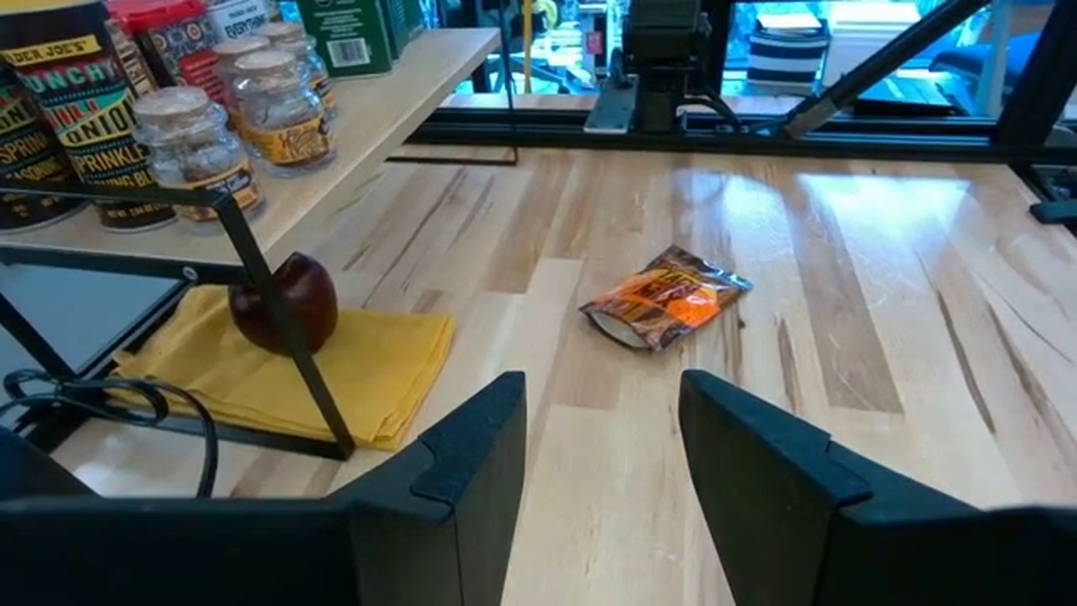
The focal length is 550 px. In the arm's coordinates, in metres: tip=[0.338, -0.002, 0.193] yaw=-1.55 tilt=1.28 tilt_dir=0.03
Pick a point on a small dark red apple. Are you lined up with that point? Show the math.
Small dark red apple: pixel (310, 297)
Where the gripper would land if lowered vertically: below the image
Offset right in the image ~ -0.177 m
Offset up in the image ~ 0.228 m
Image right, in the arm's axes = (cos(yaw), sin(yaw)) = (cos(-1.55), sin(-1.55)) = (0.021, -1.000)
Image up, in the arm's axes = (-sin(yaw), cos(yaw)) = (1.000, 0.021)
Move = offset right * image right + offset up * image up = -0.177 * (0.021, -1.000) + 0.228 * (1.000, 0.021) = (0.224, 0.182) m
Goal = tip + move = (0.338, -0.002) + (0.224, 0.182) = (0.562, 0.180) m
Length of the move = sqrt(0.224**2 + 0.182**2) = 0.289 m
Lined up (within 0.02 m)? 0.289 >= 0.02, so no
